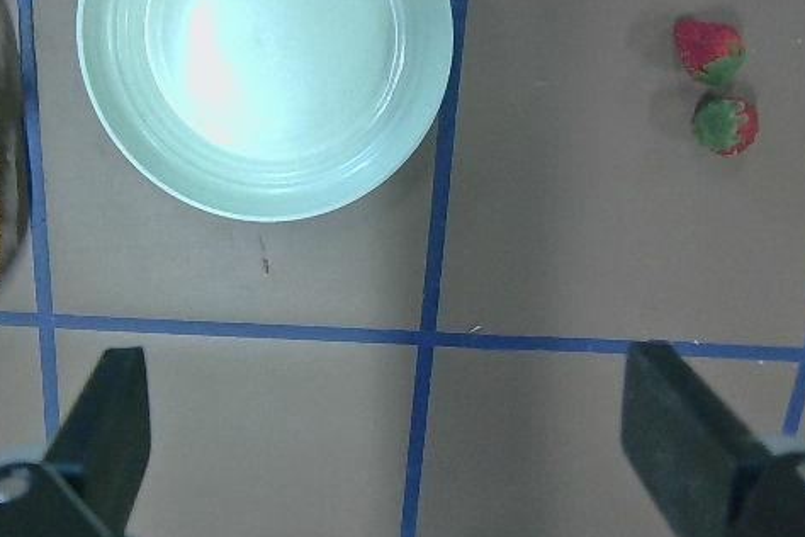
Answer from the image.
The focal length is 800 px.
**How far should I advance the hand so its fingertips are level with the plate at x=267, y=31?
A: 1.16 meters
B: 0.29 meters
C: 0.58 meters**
B

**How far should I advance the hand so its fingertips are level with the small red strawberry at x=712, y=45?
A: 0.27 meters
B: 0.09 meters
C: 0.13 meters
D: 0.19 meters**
A

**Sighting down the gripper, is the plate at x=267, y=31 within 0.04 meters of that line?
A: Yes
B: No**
B

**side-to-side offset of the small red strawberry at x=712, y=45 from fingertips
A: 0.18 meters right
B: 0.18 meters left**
A

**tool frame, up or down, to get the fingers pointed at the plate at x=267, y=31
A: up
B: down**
A

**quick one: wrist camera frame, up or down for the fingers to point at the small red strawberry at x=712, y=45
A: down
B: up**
B

